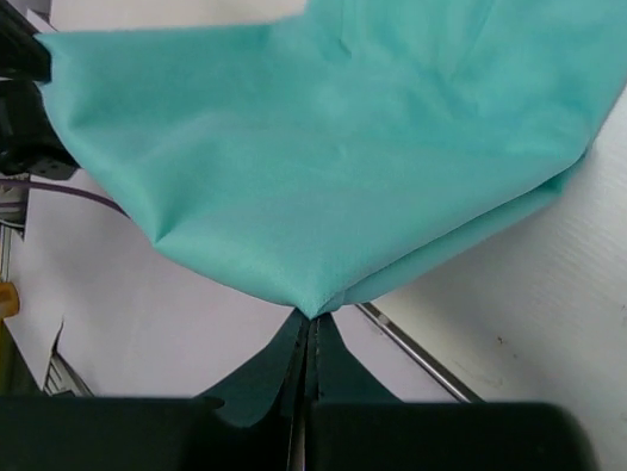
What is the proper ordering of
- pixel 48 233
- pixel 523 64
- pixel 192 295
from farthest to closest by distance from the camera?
pixel 48 233 > pixel 192 295 > pixel 523 64

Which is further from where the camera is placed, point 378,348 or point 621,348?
point 378,348

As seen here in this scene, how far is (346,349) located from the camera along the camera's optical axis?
10.0 centimetres

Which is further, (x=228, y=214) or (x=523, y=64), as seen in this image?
(x=523, y=64)

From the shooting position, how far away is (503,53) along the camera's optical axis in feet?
0.898

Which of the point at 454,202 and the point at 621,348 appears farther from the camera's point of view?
the point at 621,348

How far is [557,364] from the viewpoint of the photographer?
0.270 meters

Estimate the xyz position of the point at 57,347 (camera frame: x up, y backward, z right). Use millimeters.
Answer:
(-193, -804, -439)

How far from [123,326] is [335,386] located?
0.615 m

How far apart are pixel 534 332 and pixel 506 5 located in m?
0.194

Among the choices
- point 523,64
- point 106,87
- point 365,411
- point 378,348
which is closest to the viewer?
point 365,411

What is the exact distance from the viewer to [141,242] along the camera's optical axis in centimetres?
57.0

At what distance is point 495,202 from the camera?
8.23 inches

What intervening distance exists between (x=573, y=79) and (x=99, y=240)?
592 mm

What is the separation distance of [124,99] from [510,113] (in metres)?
0.206

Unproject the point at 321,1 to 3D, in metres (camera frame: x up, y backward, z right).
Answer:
(0.171, -0.350, 0.006)

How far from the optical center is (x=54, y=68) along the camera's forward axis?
22.3cm

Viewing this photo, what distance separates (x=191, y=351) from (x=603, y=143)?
444 mm

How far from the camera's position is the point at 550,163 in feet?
0.793

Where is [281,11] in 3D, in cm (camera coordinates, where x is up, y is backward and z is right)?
(18.0, -38.5, -2.5)

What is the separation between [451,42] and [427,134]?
0.066m

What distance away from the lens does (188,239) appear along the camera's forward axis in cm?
17.0

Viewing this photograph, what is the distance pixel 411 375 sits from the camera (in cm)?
33.5
